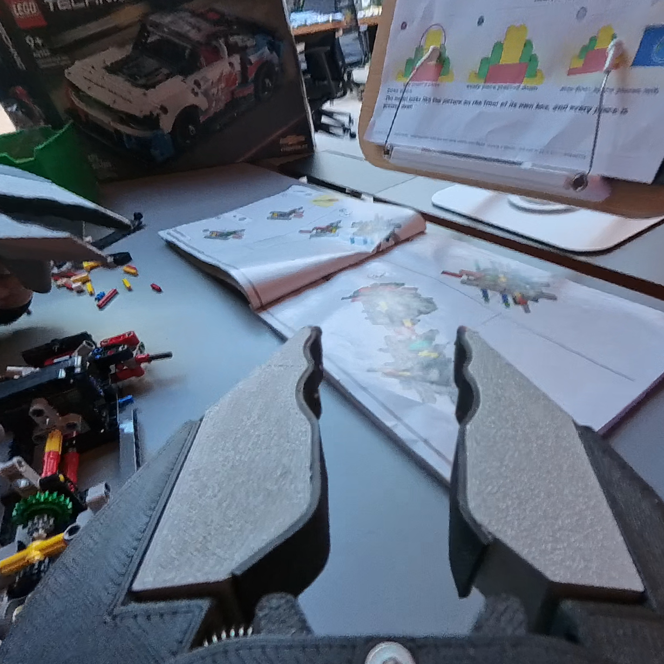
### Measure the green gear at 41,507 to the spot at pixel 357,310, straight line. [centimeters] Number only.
21.9

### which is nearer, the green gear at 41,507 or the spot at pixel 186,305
green gear at 41,507

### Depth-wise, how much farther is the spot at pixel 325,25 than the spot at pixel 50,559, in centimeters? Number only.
289.1

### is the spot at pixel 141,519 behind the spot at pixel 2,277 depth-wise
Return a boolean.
False

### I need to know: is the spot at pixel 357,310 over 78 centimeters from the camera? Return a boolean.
False

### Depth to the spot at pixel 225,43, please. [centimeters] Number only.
72.4

